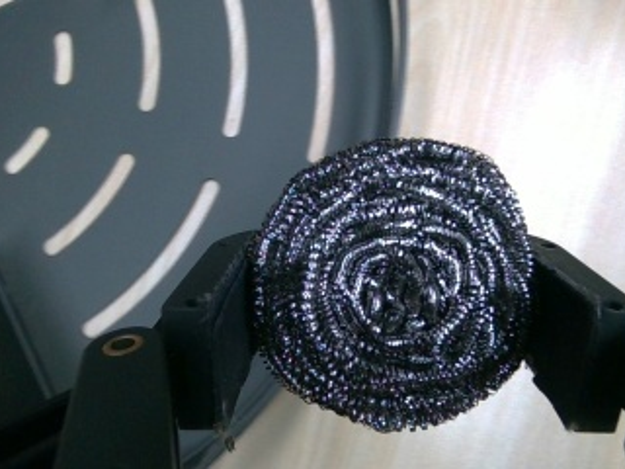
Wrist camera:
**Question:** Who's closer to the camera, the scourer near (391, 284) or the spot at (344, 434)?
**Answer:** the scourer near (391, 284)

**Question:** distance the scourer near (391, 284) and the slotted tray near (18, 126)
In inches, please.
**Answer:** 8.0 in

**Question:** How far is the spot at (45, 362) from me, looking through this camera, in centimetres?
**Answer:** 19.2 cm

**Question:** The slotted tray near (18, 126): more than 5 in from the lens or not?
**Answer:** yep

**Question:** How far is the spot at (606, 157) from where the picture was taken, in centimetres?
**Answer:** 18.6 cm

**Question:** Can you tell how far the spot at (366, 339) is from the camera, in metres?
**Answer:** 0.076 m

